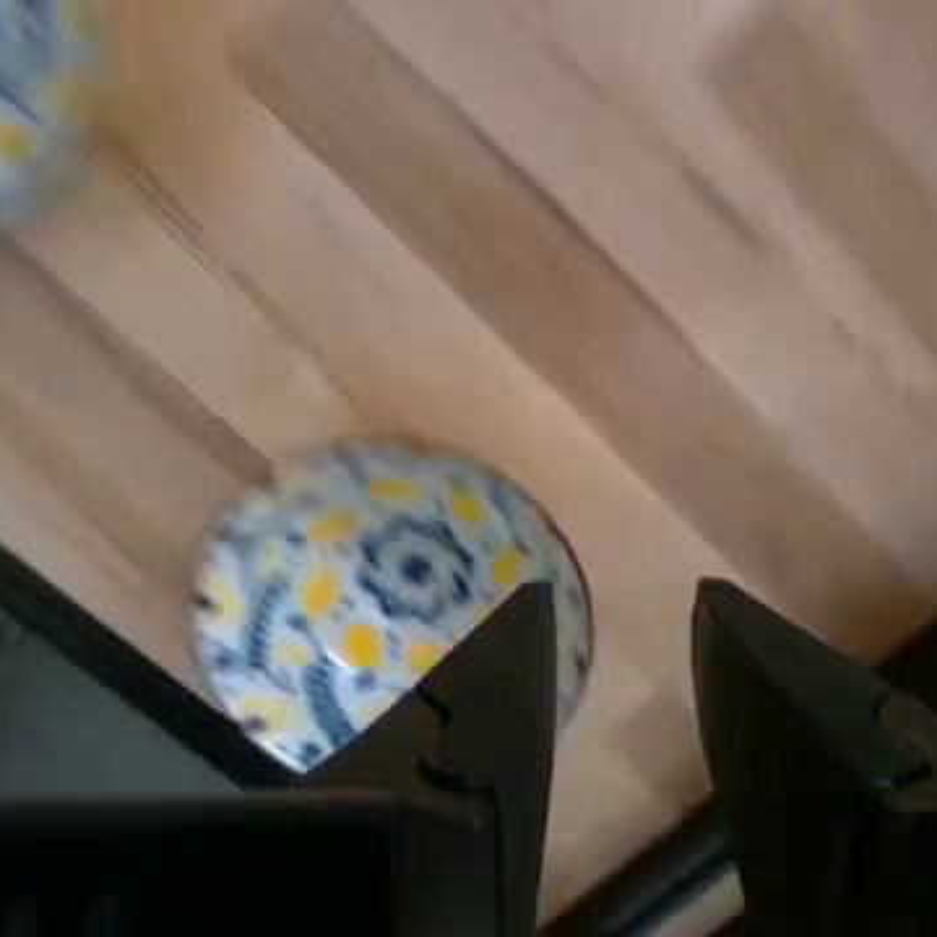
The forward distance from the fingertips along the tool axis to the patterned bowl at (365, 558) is 14.2 cm.
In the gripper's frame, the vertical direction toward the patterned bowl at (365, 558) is down.
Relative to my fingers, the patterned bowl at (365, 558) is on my left.
